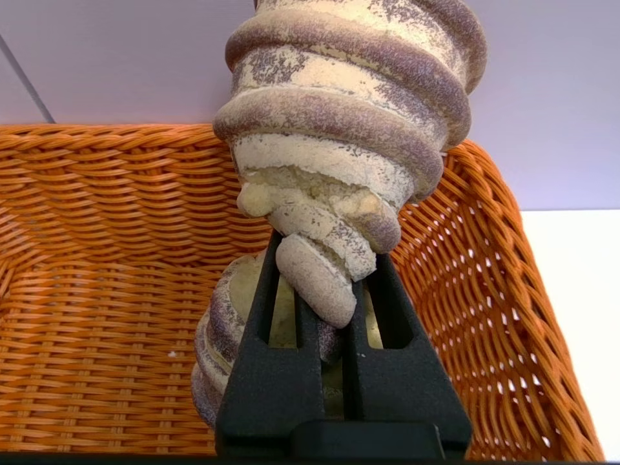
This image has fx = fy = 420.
Measure how much further back the point at (432, 219) is relative to the point at (559, 384). [mm] Roughly is fine.

approximately 73 mm

Estimate depth: the point at (44, 273). [mm] Roughly is fine.

approximately 234 mm

Is the point at (557, 82) or the point at (346, 240) the nearer one?

the point at (346, 240)

Estimate how far from the lens the point at (544, 81) is. [mm] Roughly is fine.

approximately 202 mm

Depth of the point at (150, 441) from the viewer, in mm? Roughly is fine.

approximately 196 mm

How much is the distance from the point at (559, 384) to the point at (432, 219), in mm? Roughly is fine.

approximately 97 mm

Can you estimate how far the point at (346, 240) is from the point at (544, 81), in mm? Roughly is fine.

approximately 162 mm

